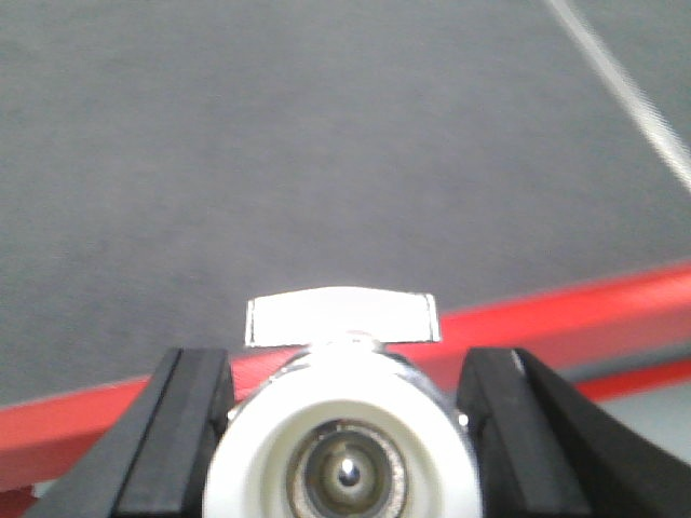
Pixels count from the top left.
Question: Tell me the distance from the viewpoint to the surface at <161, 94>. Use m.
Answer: Around 0.636 meters

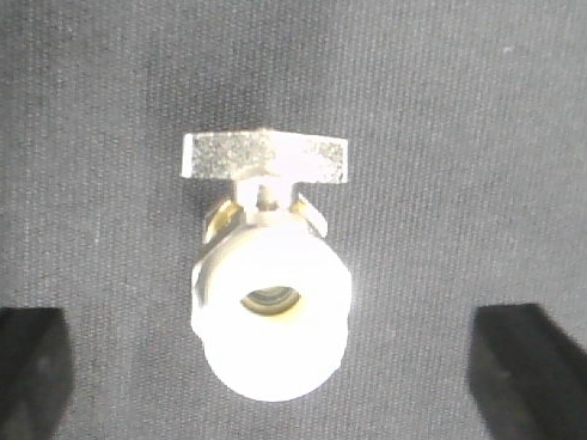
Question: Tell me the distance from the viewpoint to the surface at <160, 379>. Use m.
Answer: Around 0.196 meters

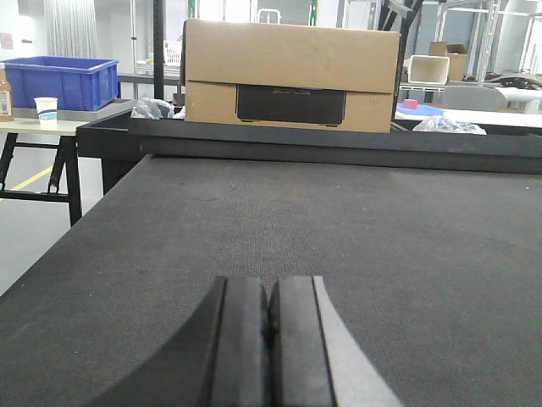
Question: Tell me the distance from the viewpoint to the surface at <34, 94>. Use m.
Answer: Around 1.335 meters

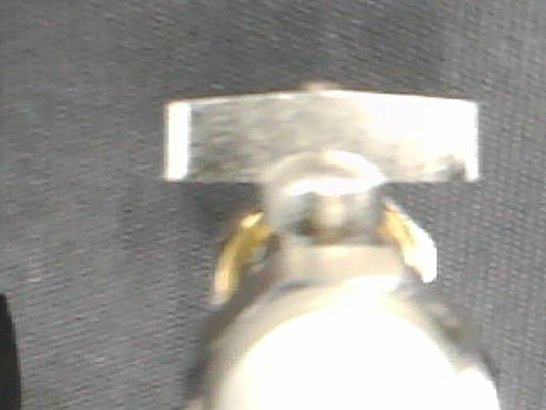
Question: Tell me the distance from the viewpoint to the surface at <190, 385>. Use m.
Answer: Around 0.140 meters

